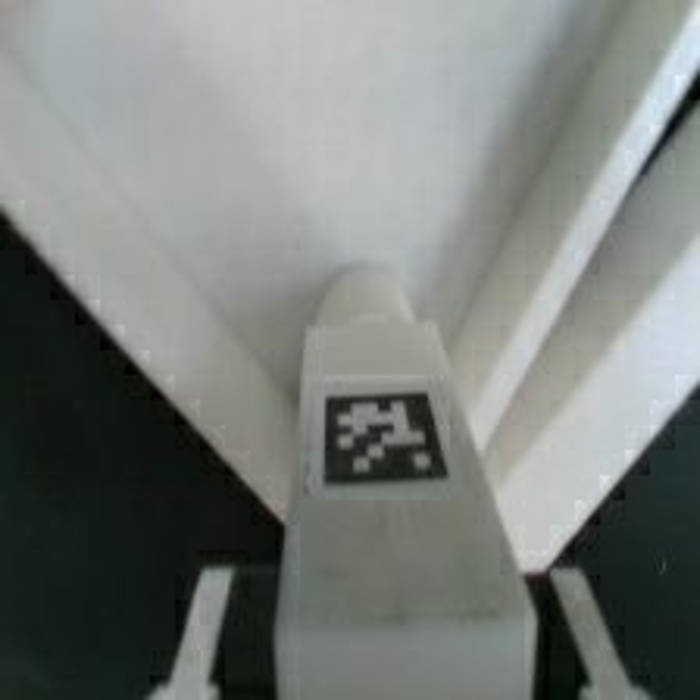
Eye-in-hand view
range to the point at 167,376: 113 millimeters
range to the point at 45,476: 150 millimeters
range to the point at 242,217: 135 millimeters
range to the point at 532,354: 123 millimeters
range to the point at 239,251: 137 millimeters
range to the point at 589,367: 128 millimeters
